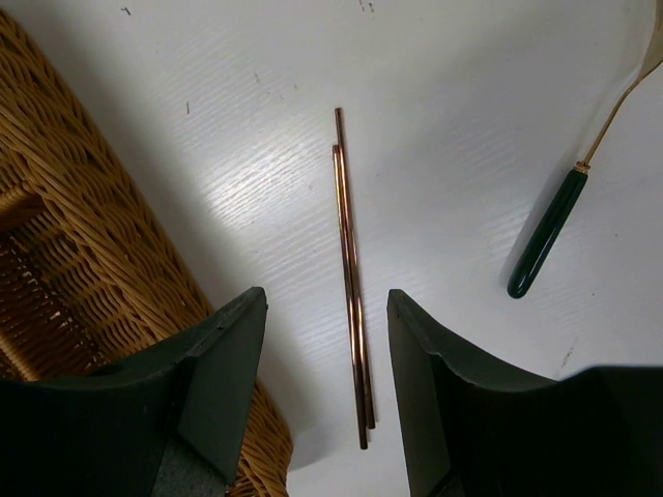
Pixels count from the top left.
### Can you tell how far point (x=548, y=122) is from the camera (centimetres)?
22.6 cm

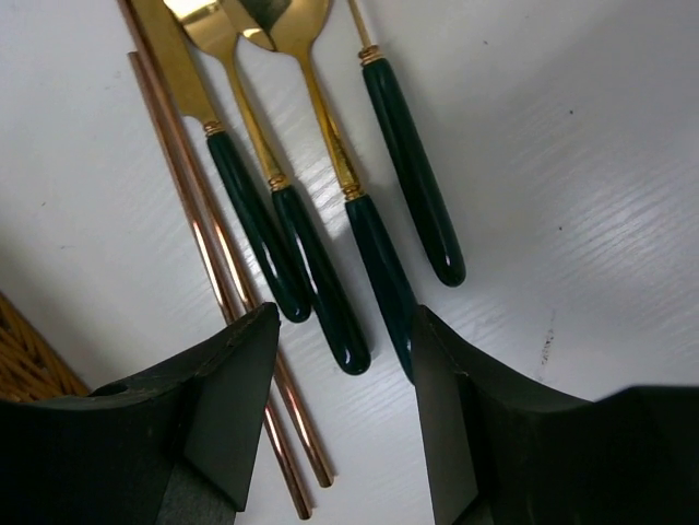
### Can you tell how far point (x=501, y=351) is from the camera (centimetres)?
17.3 cm

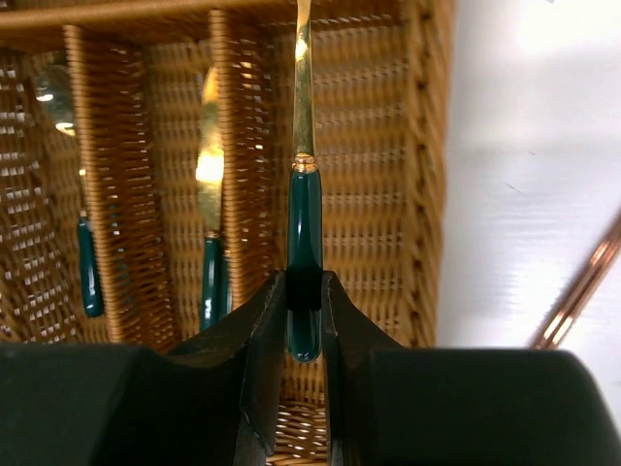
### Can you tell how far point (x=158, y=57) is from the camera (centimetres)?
23.6 cm

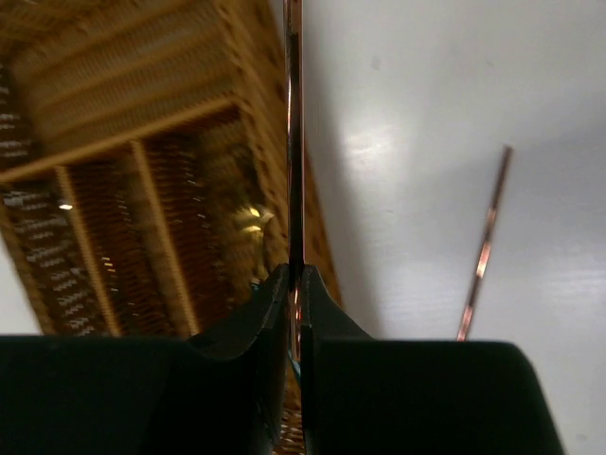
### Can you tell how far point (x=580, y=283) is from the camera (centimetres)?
22.8 cm

